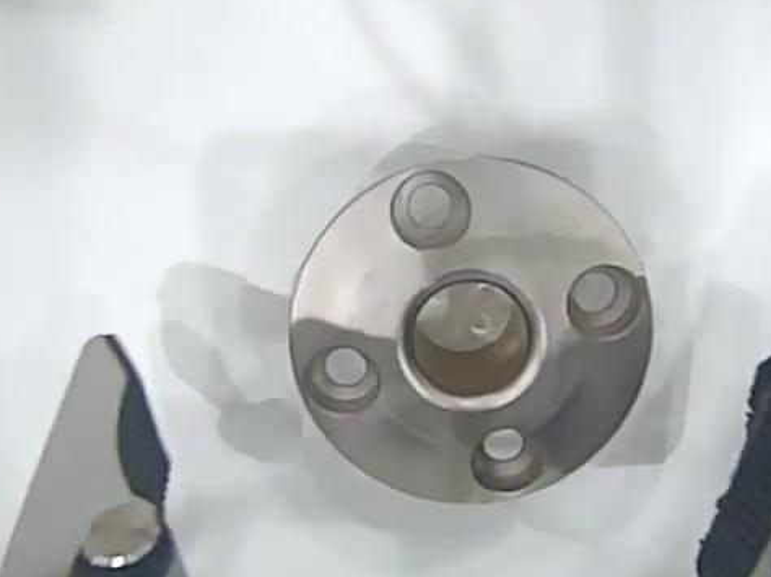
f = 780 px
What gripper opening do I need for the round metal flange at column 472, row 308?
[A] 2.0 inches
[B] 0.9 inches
[A]
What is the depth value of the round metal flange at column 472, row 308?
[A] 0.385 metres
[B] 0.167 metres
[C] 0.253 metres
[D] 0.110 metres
[D]
